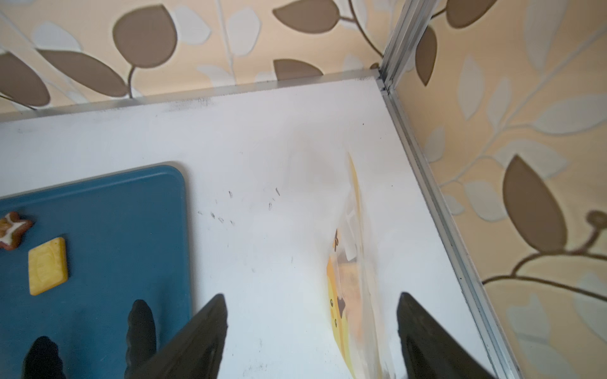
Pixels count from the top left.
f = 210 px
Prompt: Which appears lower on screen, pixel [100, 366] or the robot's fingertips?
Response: pixel [100, 366]

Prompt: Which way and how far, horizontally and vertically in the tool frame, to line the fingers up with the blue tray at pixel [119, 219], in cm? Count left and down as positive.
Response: [+26.9, +8.4]

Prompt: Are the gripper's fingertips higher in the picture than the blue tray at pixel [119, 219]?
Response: no

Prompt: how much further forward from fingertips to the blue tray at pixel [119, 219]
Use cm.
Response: 18.3

